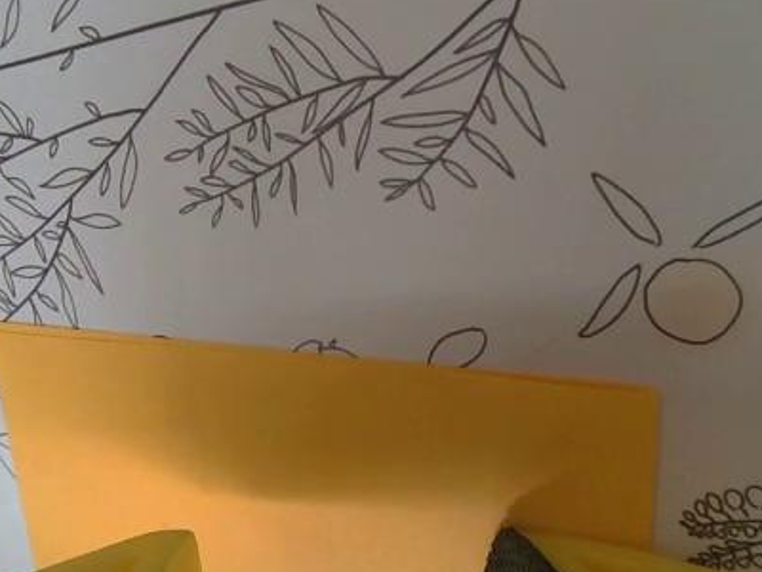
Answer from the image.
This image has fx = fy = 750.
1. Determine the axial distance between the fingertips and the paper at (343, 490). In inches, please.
around 0.2 inches
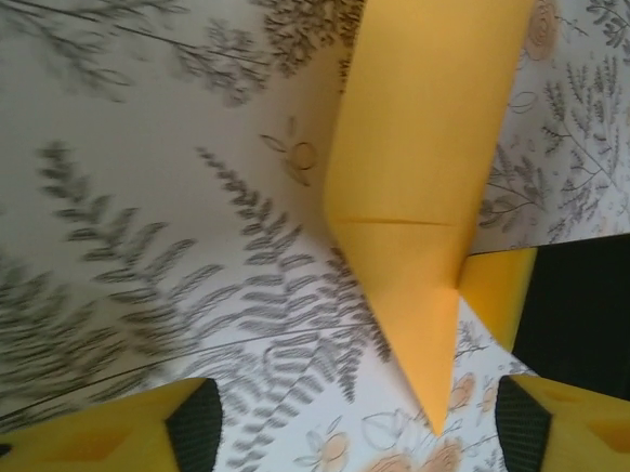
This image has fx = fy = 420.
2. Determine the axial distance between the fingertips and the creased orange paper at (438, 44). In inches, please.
around 2.9 inches
